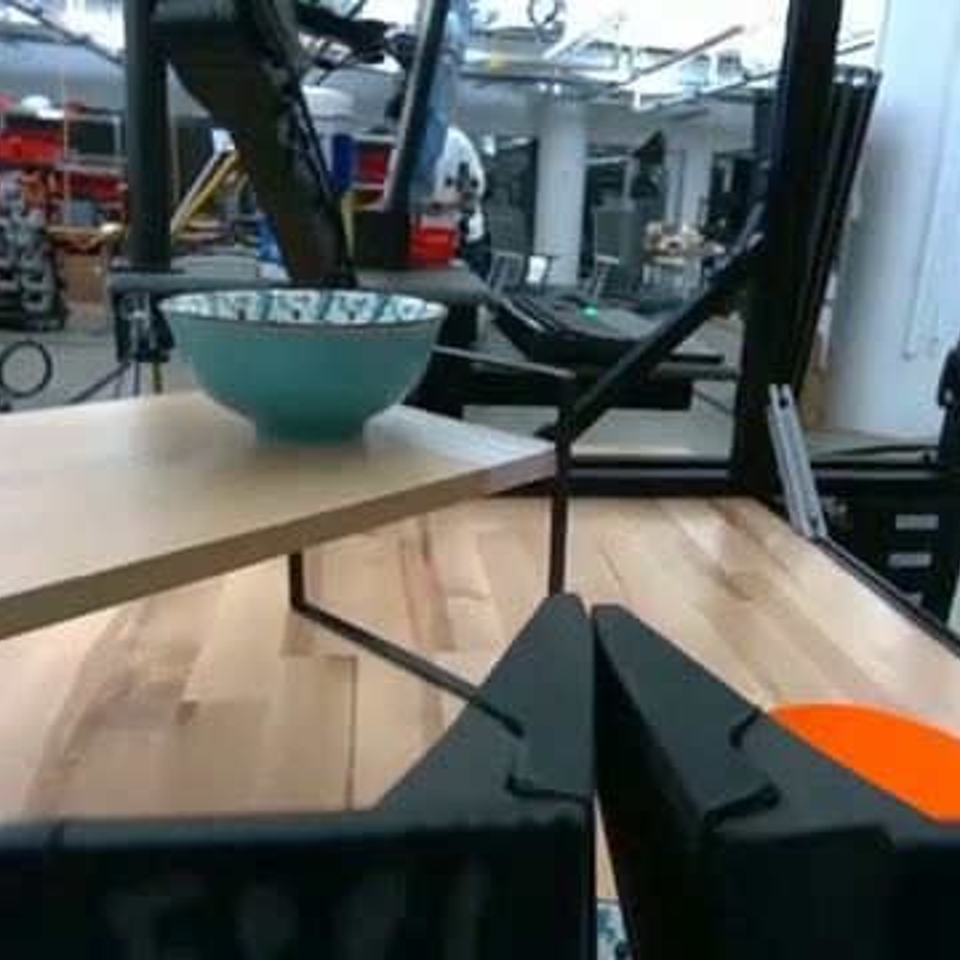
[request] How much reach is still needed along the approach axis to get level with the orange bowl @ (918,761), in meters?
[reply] 0.196 meters
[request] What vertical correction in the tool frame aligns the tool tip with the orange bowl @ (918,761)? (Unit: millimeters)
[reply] down 169 millimeters
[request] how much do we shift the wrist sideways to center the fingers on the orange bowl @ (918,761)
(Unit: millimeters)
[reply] right 152 millimeters
